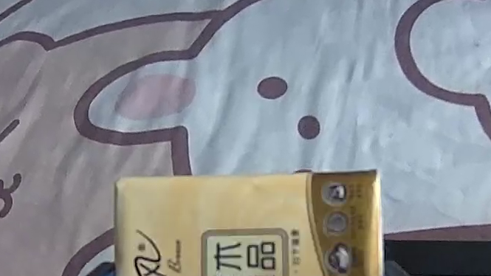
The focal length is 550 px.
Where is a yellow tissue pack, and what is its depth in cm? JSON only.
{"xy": [258, 269], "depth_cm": 12.0}
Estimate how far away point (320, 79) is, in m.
0.382
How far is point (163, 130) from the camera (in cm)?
37.6
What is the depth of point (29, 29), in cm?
47.2
